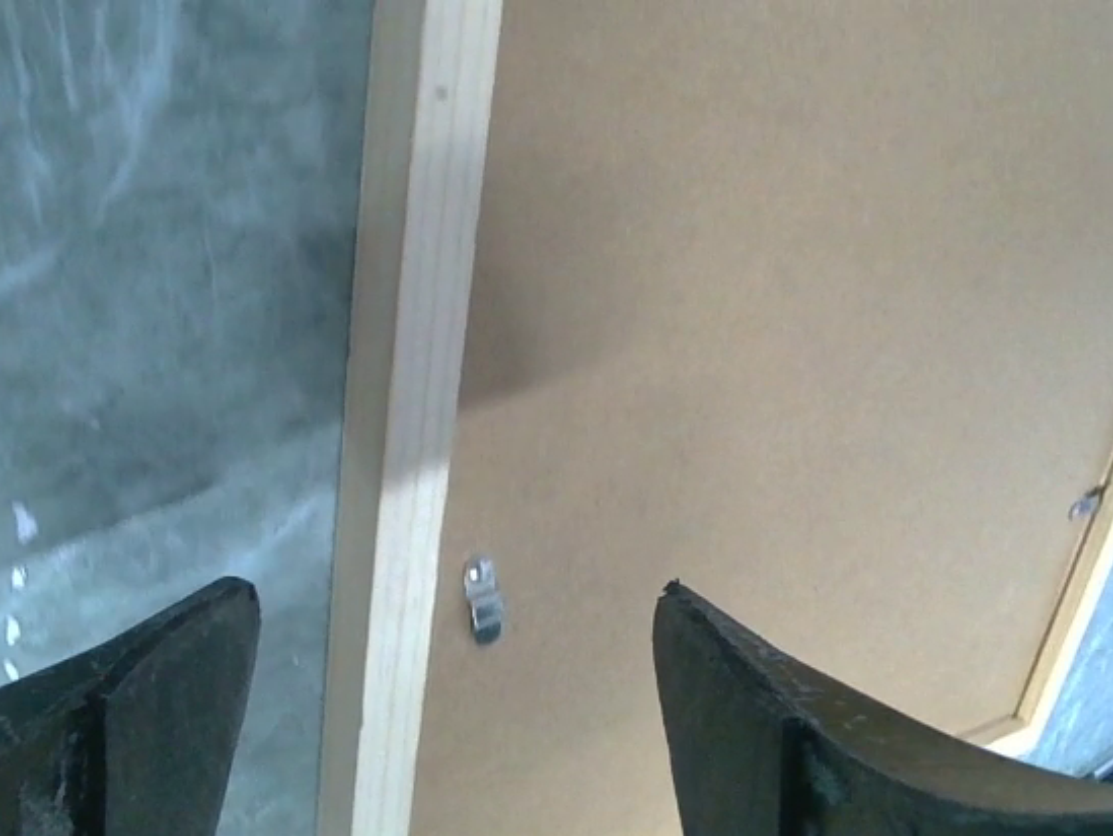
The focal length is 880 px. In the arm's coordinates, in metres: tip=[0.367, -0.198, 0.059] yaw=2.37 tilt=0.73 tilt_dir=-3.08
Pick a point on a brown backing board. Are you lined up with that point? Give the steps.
Brown backing board: pixel (844, 207)
Where the gripper would land if lowered vertically: (377, 533)
Gap right in the picture: about 0.132 m
Gap up in the picture: about 0.058 m
Picture right, in the arm's axes = (cos(yaw), sin(yaw)) = (cos(2.37), sin(2.37)) = (-0.717, 0.697)
Picture up, in the arm's axes = (-sin(yaw), cos(yaw)) = (-0.697, -0.717)
Move = gap right * picture right + gap up * picture up = 0.132 * (-0.717, 0.697) + 0.058 * (-0.697, -0.717) = (-0.135, 0.050) m
Target = tip + move = (0.367, -0.198) + (-0.135, 0.050) = (0.232, -0.148) m
Length of the move = sqrt((-0.135)^2 + 0.050^2) = 0.144 m
Lined up (within 0.02 m)? 0.144 >= 0.02, so no
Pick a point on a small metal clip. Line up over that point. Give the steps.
Small metal clip: pixel (485, 603)
Where the gripper would land if lowered vertically: (377, 533)
Gap right in the picture: about 0.032 m
Gap up in the picture: about -0.030 m
Picture right, in the arm's axes = (cos(yaw), sin(yaw)) = (cos(2.37), sin(2.37)) = (-0.717, 0.697)
Picture up, in the arm's axes = (-sin(yaw), cos(yaw)) = (-0.697, -0.717)
Move = gap right * picture right + gap up * picture up = 0.032 * (-0.717, 0.697) + (-0.030) * (-0.697, -0.717) = (-0.002, 0.044) m
Target = tip + move = (0.367, -0.198) + (-0.002, 0.044) = (0.365, -0.154) m
Length of the move = sqrt((-0.002)^2 + 0.044^2) = 0.044 m
Lined up to begin with (within 0.02 m)? 0.044 >= 0.02, so no
